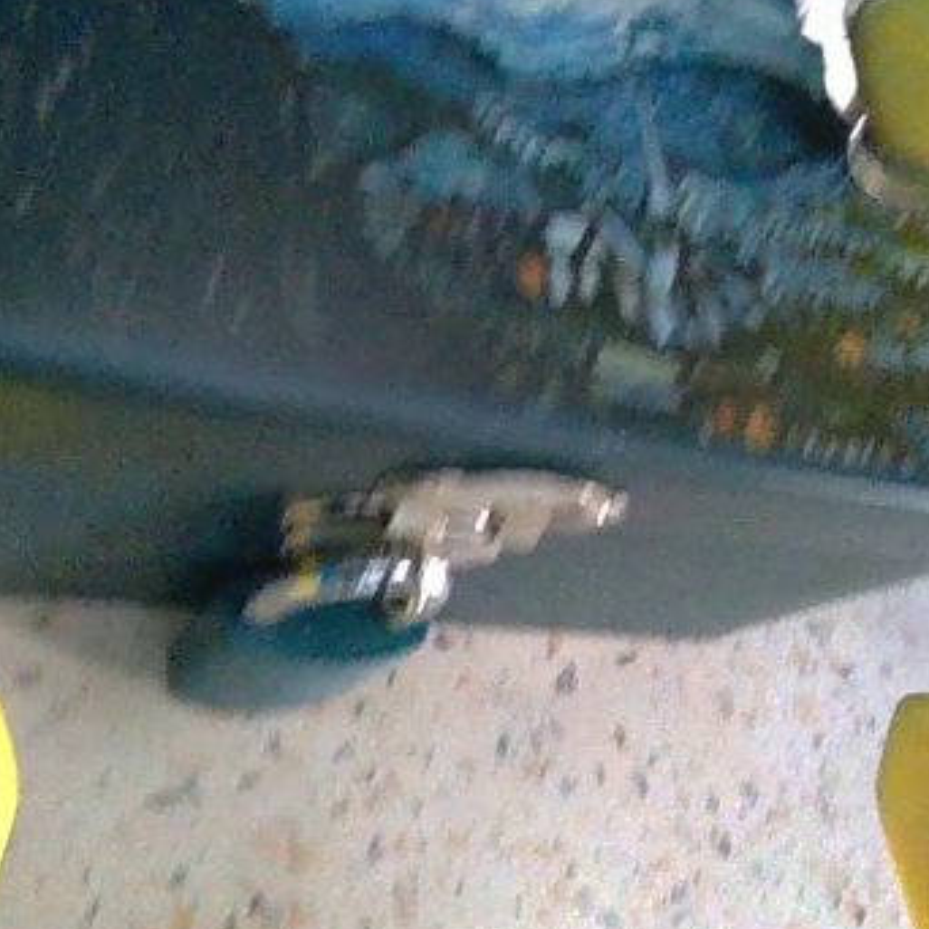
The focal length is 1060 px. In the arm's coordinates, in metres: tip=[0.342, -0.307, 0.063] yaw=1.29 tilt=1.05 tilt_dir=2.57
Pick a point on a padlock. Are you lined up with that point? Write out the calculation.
Padlock: at (308, 636)
Spot straight below the gripper: (263, 803)
Error right in the picture ≈ -0.005 m (measured in the arm's xy plane; from this camera angle, the point appears right of the landing spot)
Error up in the picture ≈ 0.014 m
Picture right, in the arm's axes = (cos(yaw), sin(yaw)) = (cos(1.29), sin(1.29)) = (0.277, 0.961)
Picture up, in the arm's axes = (-sin(yaw), cos(yaw)) = (-0.961, 0.277)
Move = error right * picture right + error up * picture up = -0.005 * (0.277, 0.961) + 0.014 * (-0.961, 0.277) = (-0.015, -0.001) m
Target = tip + move = (0.342, -0.307) + (-0.015, -0.001) = (0.327, -0.308) m
Distance to move = sqrt((-0.015)^2 + (-0.001)^2) = 0.015 m
Lined up (within 0.02 m)? 0.015 < 0.02, so yes
